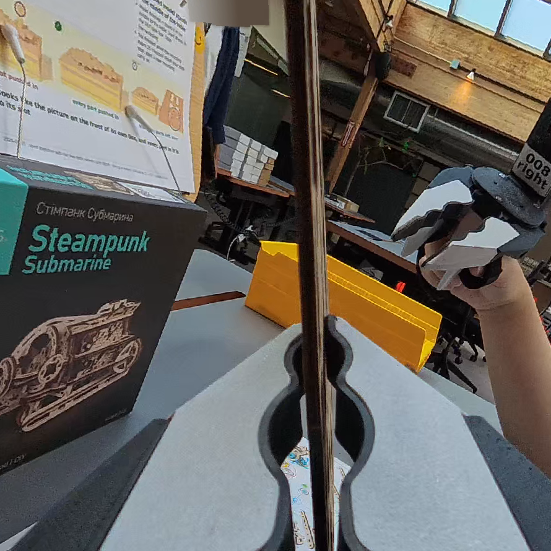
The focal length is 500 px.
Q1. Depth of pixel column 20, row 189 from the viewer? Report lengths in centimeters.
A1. 22.1 centimeters

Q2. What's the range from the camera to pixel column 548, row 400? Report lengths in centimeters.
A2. 45.1 centimeters

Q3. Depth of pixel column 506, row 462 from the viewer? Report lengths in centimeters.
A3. 7.7 centimeters

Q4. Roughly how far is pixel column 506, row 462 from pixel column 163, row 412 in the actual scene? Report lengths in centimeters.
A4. 37.2 centimeters

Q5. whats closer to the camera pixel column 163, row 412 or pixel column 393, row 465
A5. Pixel column 393, row 465

